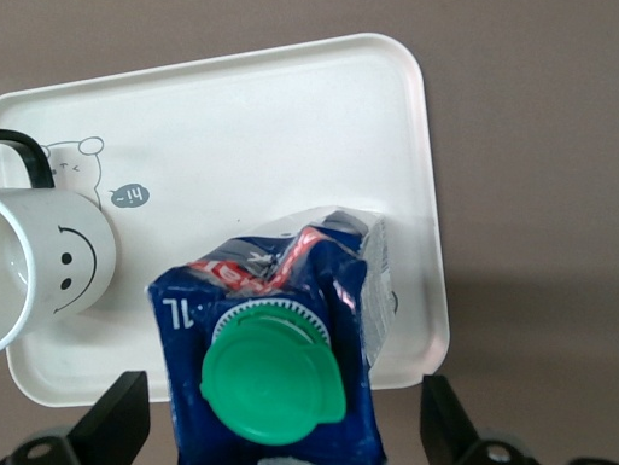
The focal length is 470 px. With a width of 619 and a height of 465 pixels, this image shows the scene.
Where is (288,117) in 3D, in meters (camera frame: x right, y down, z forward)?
(-0.013, -0.075, 0.302)

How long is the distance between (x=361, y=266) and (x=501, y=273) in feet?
0.65

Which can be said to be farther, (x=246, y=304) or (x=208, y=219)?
(x=208, y=219)

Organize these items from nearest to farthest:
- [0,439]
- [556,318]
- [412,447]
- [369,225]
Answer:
[369,225], [556,318], [412,447], [0,439]

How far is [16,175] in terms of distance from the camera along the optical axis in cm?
33.8

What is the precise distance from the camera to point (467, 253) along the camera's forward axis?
29.4cm

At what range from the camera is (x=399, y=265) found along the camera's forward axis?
11.76 inches

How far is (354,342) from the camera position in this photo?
0.12 meters

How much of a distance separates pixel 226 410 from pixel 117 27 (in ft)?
0.97

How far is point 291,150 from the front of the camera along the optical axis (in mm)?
304

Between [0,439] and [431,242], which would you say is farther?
[0,439]

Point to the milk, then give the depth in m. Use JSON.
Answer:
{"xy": [275, 373], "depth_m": 0.109}

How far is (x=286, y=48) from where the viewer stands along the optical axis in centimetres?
29.3

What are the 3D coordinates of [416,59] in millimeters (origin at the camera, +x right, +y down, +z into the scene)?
(67, -108, 288)

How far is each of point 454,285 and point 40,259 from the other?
242mm

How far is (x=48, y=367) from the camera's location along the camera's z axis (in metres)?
0.35

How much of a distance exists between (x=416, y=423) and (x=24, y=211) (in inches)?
10.65

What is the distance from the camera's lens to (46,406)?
35.2 cm
